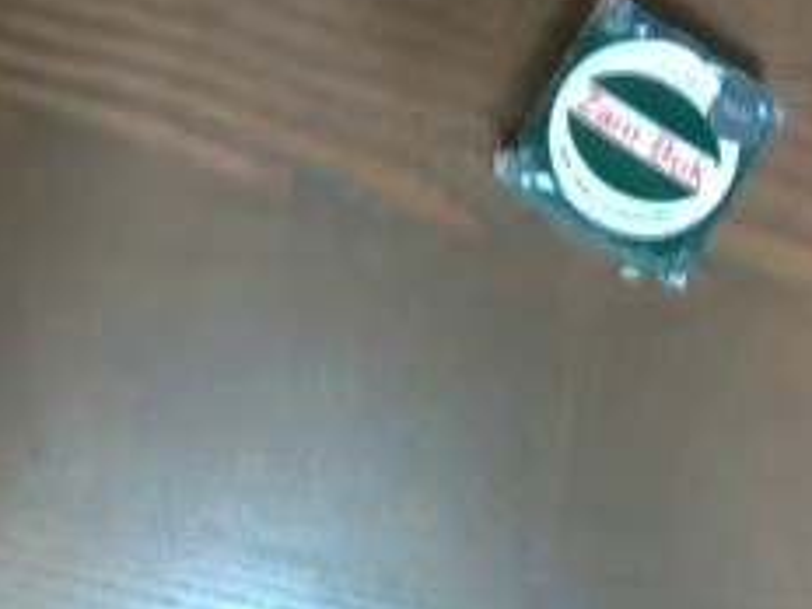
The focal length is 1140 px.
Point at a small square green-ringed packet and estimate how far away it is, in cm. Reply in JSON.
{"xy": [631, 152], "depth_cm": 32.6}
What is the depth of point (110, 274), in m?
0.331
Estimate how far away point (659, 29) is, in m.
0.328
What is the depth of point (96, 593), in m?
0.331
